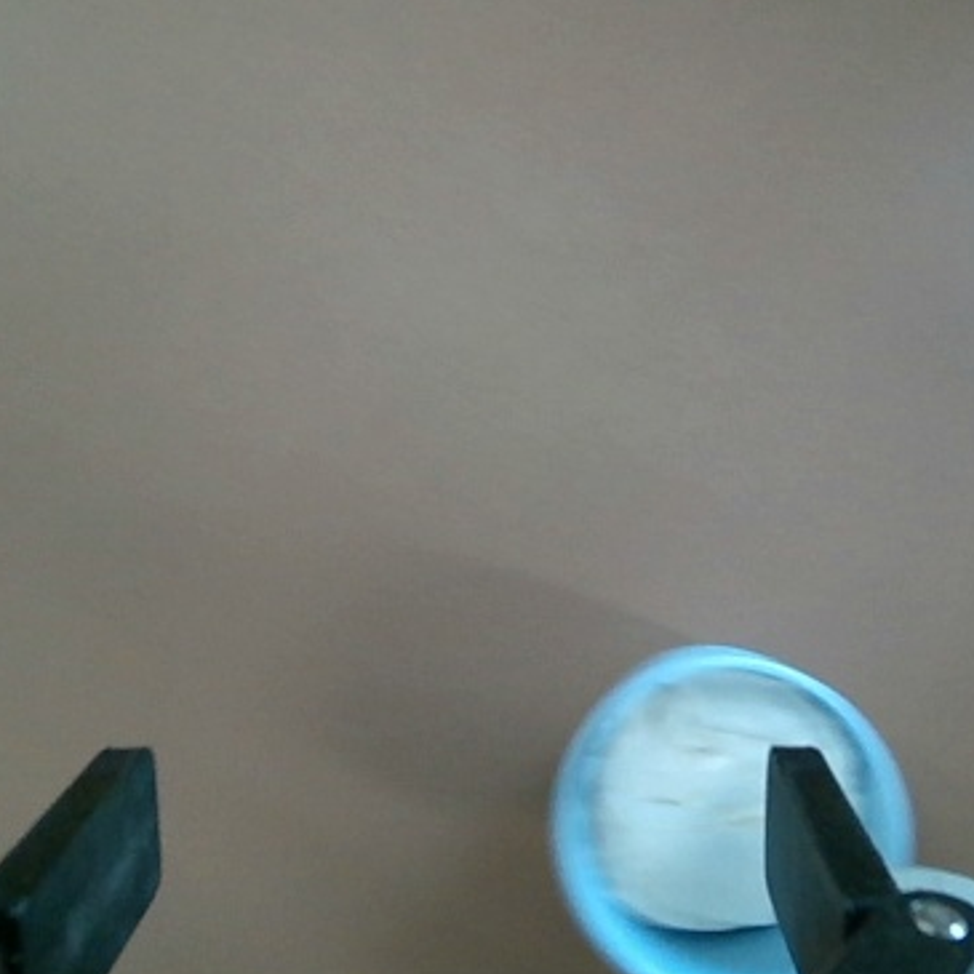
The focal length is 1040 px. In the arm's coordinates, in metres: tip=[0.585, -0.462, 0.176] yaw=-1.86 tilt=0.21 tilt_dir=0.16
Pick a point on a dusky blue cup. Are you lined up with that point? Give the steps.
Dusky blue cup: at (695, 967)
Spot straight below the gripper: (551, 617)
Error right in the picture ≈ 0.039 m
Error up in the picture ≈ -0.073 m
Picture right, in the arm's axes = (cos(yaw), sin(yaw)) = (cos(-1.86), sin(-1.86)) = (-0.285, -0.958)
Picture up, in the arm's axes = (-sin(yaw), cos(yaw)) = (0.958, -0.285)
Move = error right × picture right + error up × picture up = 0.039 × (-0.285, -0.958) + (-0.073) × (0.958, -0.285) = (-0.081, -0.017) m
New position = tip + move = (0.585, -0.462) + (-0.081, -0.017) = (0.504, -0.479) m
Length of the move = √((-0.081)² + (-0.017)²) = 0.083 m
Lined up (within 0.02 m)? 0.083 ≥ 0.02, so no
